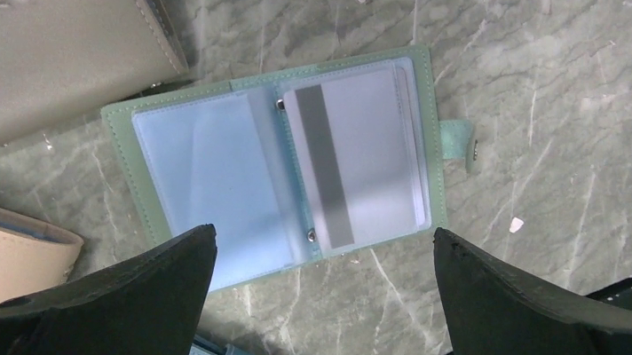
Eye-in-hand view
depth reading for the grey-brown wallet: 154 mm
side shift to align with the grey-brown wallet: 103 mm to the left
